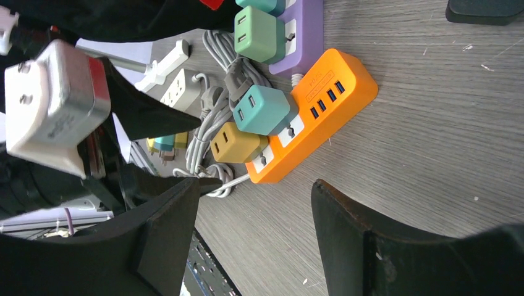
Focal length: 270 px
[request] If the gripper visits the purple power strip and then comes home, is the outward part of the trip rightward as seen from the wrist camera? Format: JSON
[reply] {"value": "yes"}
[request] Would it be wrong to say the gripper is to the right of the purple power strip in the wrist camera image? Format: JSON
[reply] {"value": "yes"}
